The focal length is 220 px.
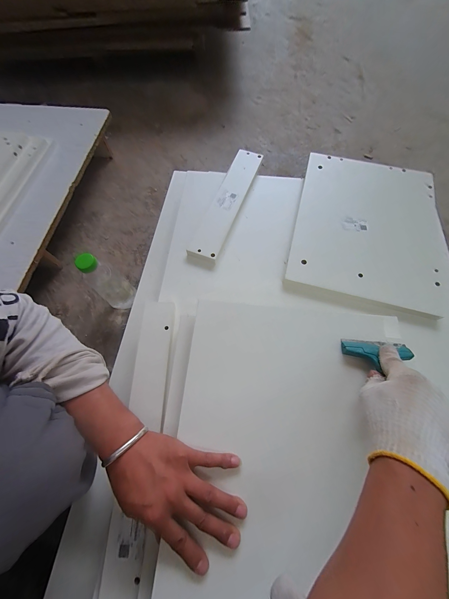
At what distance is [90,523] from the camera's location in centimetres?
36.8

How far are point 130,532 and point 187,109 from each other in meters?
1.37

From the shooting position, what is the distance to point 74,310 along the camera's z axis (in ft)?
2.20

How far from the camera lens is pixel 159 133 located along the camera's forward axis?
0.96 meters

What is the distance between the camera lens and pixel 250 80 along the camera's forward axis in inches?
45.49

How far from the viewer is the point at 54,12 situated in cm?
88.0

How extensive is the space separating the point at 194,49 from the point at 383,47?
92.0 cm

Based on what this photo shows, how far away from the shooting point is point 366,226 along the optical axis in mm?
513

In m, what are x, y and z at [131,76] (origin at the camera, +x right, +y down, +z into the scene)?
(-0.452, -1.079, 1.085)

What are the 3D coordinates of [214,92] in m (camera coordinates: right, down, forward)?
(-0.048, -0.966, 1.044)

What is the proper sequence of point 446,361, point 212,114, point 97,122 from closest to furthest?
point 446,361 < point 97,122 < point 212,114

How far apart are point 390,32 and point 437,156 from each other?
784mm

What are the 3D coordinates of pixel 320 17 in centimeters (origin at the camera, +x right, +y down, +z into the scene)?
(53.5, -156.3, 124.1)

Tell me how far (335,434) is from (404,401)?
114 mm

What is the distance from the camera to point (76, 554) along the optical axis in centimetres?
35.5

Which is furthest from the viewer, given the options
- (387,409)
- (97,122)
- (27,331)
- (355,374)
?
(97,122)

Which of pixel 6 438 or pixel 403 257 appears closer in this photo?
pixel 6 438

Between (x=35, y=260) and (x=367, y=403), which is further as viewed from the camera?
(x=35, y=260)

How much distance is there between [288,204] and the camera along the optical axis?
550mm

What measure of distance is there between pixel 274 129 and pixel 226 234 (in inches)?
28.91

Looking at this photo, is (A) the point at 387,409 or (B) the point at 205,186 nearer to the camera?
(A) the point at 387,409

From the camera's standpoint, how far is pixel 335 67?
3.581 feet

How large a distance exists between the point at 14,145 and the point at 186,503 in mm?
1015
